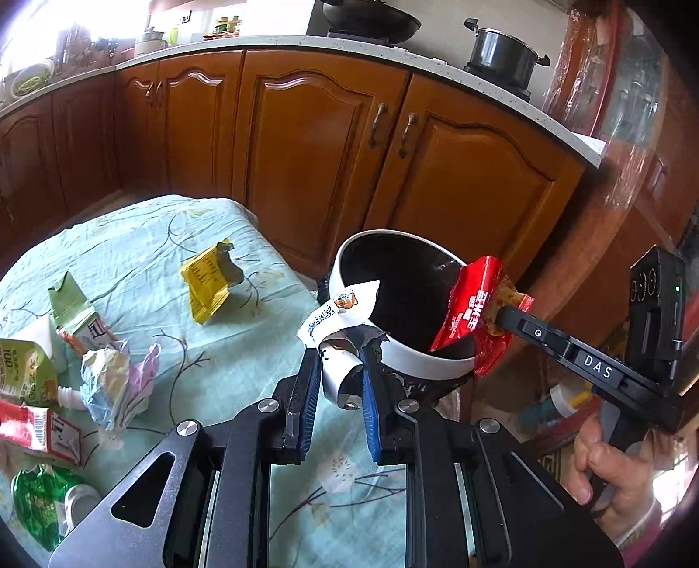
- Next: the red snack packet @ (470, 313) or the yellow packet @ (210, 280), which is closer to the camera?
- the red snack packet
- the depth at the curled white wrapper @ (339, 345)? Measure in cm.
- around 12.2 cm
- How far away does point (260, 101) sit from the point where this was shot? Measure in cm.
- around 58.8 cm
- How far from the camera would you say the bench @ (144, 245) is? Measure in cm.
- around 26.9 cm
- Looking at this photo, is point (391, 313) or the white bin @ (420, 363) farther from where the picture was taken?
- point (391, 313)
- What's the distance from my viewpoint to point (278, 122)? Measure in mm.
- around 614 mm
